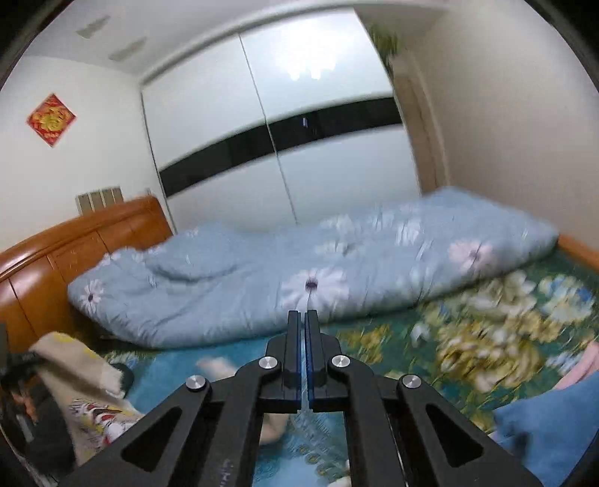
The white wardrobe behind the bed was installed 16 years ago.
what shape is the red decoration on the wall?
diamond, a square on its corner
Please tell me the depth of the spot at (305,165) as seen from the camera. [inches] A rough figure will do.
63 in
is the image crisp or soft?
soft and a bit blurry
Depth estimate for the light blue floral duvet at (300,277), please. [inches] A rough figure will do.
26 in
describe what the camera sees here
A bedroom with a folded light blue floral quilt on a bed, a wooden headboard on the left, a white wardrobe with a black stripe behind, and a black gripper at the bottom.
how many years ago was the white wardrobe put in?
It was installed 16 years ago.
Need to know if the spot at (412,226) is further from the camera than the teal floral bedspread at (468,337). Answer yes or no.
yes
